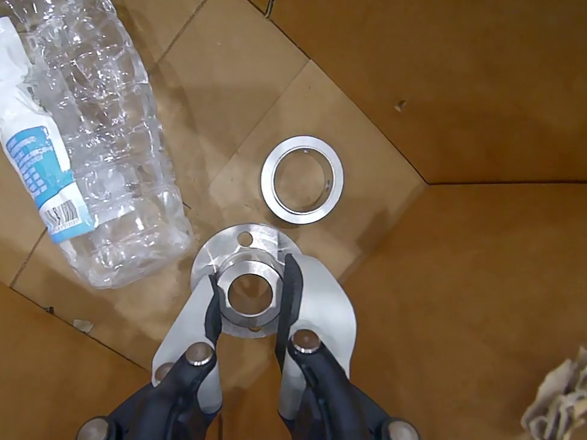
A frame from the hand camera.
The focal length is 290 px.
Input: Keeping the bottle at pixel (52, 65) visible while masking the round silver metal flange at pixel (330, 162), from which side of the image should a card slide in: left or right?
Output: Right.
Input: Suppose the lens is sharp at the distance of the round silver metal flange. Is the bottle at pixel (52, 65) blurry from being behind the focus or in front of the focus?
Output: In front of the focus.
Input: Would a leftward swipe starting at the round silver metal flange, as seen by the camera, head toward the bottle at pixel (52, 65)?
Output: Yes.
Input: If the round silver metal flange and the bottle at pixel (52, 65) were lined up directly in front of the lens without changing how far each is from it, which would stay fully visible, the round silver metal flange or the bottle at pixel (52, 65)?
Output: The bottle.
